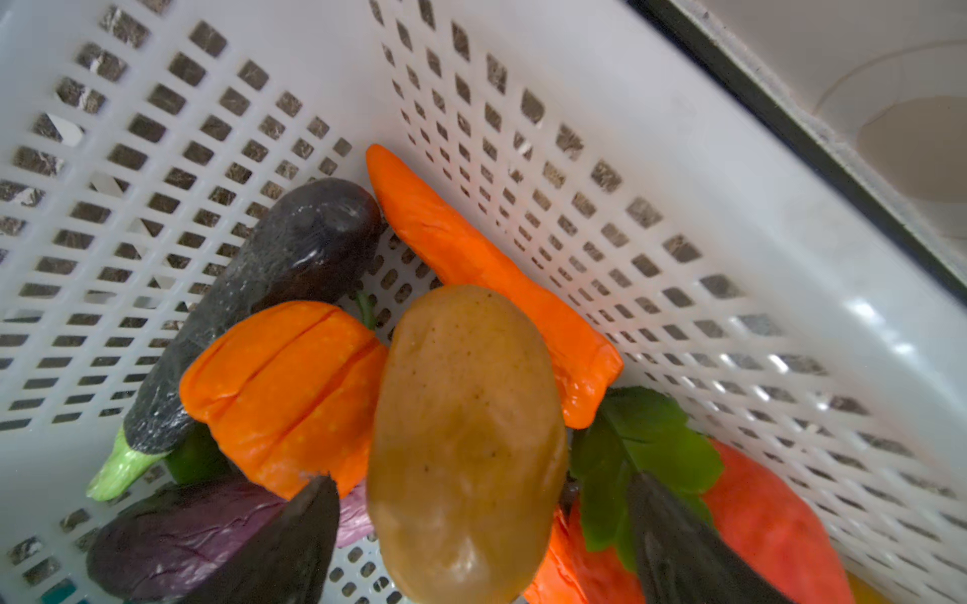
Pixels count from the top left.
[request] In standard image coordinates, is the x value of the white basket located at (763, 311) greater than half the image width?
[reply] Yes.
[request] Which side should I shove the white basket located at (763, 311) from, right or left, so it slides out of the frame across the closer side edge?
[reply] Left.
